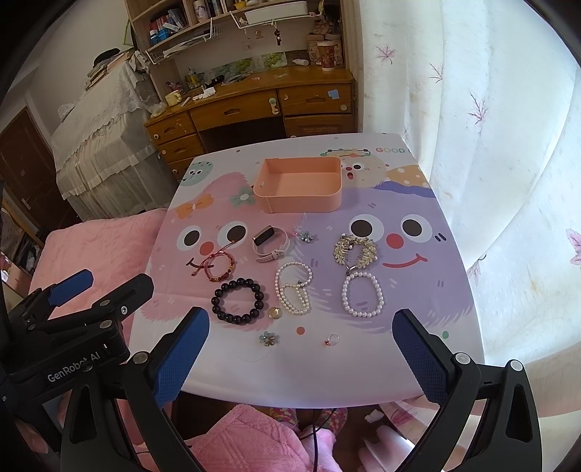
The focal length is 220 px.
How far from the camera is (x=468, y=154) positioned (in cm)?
26.5

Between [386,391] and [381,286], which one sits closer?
[386,391]

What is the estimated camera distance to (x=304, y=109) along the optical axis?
36.27 inches

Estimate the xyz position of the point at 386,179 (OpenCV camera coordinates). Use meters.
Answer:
(0.201, -0.162, 0.474)

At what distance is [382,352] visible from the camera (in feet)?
0.95

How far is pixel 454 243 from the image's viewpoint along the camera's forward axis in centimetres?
36.2

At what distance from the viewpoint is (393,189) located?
45.6 cm

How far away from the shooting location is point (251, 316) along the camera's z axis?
1.127 ft

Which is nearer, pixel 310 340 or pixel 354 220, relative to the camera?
pixel 310 340

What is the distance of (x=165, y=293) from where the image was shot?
39.5cm

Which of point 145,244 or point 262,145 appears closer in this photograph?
point 262,145

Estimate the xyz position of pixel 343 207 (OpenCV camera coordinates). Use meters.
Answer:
(0.089, -0.086, 0.445)

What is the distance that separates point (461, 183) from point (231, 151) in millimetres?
635

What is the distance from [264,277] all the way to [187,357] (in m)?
0.30

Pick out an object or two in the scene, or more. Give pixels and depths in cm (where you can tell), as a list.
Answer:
- double pearl bracelet [294,288]
- watch [271,245]: 41.9 cm
- small ring [332,339]
- gold leaf clip [356,250]: 38.7 cm
- empty pink box [300,187]: 49.1 cm
- gold pendant [275,312]: 34.4 cm

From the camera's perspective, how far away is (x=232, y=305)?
0.36 meters

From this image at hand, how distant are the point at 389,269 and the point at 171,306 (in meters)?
0.41

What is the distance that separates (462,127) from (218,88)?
1.26 meters
